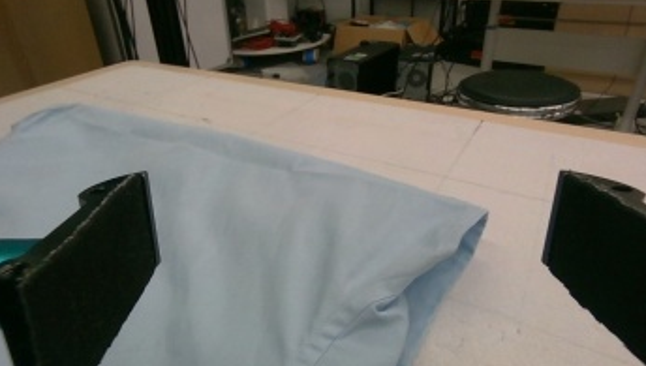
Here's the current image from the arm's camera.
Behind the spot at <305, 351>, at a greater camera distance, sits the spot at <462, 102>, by 1012 millimeters.
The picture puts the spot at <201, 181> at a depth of 299 millimeters.
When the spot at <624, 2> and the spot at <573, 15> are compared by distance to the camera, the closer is the spot at <624, 2>.
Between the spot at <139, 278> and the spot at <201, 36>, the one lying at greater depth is the spot at <201, 36>.
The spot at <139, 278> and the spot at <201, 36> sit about 2563 millimeters from each other.
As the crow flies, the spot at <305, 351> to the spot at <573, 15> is 2512 millimeters.
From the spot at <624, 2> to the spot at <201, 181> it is 1421 millimeters.
